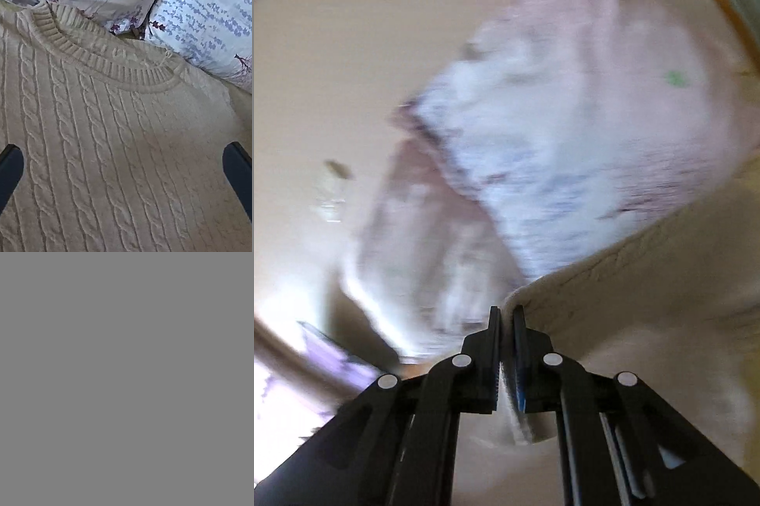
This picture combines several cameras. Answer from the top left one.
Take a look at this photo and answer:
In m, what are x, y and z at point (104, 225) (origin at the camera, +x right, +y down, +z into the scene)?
(-0.015, 0.073, 0.165)

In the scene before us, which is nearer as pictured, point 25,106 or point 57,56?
point 25,106

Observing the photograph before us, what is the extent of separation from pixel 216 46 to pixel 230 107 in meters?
0.102

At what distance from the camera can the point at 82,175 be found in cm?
17.7

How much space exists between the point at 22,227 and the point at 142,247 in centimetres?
8.9

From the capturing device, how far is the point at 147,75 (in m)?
0.286

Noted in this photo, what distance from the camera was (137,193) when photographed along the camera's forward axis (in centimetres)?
19.6

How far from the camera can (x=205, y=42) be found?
0.326 metres

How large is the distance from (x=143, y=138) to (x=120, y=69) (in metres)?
0.085

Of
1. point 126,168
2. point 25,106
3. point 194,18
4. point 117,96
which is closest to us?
point 25,106

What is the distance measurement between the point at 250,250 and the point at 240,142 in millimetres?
168

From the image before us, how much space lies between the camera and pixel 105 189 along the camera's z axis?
183 millimetres

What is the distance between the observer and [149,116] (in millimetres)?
257

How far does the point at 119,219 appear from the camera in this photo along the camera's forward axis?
17.4 cm

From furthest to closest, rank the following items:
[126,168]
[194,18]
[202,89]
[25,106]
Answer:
1. [202,89]
2. [194,18]
3. [126,168]
4. [25,106]

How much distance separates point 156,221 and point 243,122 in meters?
0.266

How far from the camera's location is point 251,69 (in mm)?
395

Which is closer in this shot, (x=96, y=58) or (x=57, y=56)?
(x=57, y=56)

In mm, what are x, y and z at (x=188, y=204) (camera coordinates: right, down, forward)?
(58, 77, 218)

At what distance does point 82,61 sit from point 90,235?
6.61 inches

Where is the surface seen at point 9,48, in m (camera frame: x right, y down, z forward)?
(-0.106, -0.066, 0.190)

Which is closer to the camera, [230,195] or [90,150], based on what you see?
[90,150]

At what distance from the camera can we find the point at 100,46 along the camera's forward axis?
0.270 metres
